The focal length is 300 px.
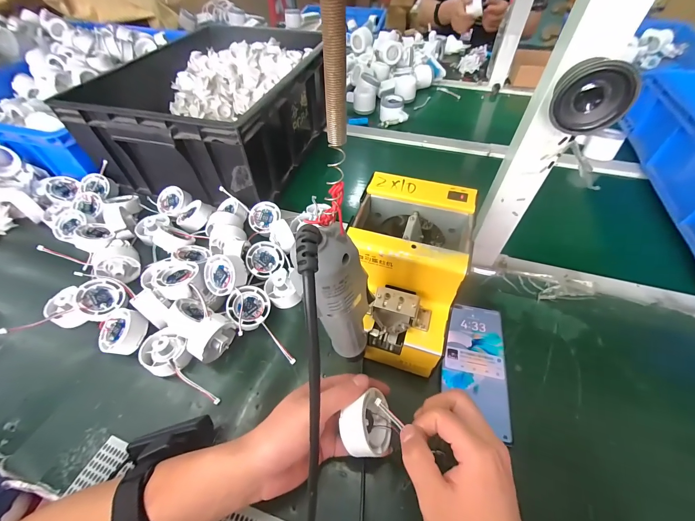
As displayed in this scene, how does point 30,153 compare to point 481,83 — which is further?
point 481,83

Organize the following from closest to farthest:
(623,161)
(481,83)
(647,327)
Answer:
(647,327) < (623,161) < (481,83)

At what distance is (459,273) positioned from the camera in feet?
0.913

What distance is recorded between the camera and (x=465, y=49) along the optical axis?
104.0 cm

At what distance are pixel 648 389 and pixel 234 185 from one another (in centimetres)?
62.8

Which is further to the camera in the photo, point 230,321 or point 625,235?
point 625,235

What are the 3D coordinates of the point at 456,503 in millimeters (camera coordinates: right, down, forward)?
(75, 168, 206)

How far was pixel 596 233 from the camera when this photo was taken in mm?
697

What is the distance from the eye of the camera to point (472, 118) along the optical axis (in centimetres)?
98.9

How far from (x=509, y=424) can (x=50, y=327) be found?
602 millimetres

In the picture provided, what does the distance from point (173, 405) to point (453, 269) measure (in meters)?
0.345

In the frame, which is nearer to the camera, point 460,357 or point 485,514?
point 485,514

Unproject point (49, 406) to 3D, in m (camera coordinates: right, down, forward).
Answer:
(-0.349, 0.170, 0.348)

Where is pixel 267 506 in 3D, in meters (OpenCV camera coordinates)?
(-0.070, 0.214, 0.259)

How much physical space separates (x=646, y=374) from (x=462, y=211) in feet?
0.984

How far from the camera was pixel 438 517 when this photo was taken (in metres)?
0.206

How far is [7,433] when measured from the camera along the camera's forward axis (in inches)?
12.74

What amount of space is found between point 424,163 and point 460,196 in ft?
1.890

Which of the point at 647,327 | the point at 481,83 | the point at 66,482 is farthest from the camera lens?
the point at 481,83

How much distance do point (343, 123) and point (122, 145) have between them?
1.817 feet

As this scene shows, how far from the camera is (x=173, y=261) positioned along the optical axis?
0.435 meters

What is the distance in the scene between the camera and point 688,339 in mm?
377

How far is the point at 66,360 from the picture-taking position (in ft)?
1.255
